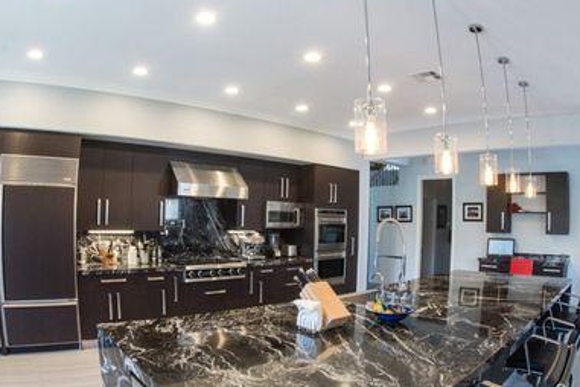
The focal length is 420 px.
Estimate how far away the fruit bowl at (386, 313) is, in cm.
245.3
